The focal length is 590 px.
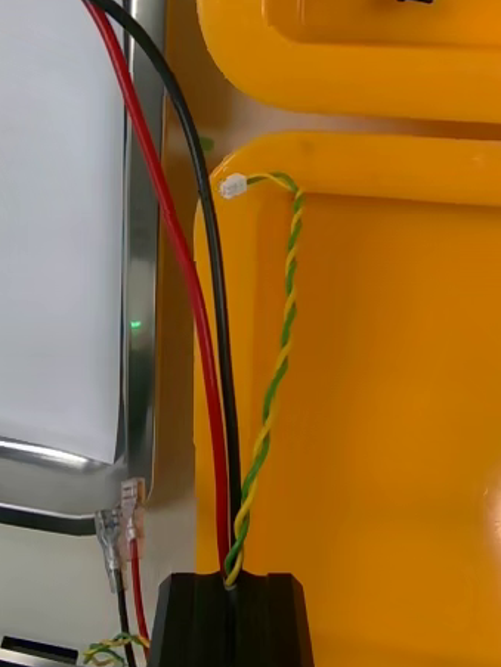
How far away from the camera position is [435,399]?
23.6 cm

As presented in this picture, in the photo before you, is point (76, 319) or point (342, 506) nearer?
point (76, 319)

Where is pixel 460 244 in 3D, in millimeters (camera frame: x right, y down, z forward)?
(75, -32, 210)

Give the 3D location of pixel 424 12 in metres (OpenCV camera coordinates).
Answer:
(0.055, -0.102, 0.181)

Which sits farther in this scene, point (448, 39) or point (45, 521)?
point (45, 521)

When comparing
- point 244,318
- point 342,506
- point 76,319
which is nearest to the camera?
point 244,318

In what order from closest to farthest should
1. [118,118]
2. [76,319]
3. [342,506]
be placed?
1. [118,118]
2. [76,319]
3. [342,506]

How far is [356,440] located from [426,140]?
5.67 inches

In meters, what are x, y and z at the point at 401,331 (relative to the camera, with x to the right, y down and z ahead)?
(0.058, -0.001, 0.226)

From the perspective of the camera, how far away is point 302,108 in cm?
13.7

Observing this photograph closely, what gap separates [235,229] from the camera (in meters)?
0.15

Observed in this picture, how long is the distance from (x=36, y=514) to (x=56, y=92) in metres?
0.17

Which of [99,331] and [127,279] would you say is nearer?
[127,279]

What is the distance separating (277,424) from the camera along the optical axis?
0.25 m

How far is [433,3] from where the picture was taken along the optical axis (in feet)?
0.59

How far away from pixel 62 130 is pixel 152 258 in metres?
0.06

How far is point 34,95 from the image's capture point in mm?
205

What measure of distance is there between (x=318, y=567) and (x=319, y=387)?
9.6cm

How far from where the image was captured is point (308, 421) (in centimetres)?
24.8

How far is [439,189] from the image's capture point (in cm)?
14.1

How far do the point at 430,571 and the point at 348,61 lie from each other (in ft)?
0.75

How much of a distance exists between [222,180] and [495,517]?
0.20 meters

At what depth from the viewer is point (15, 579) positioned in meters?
0.32
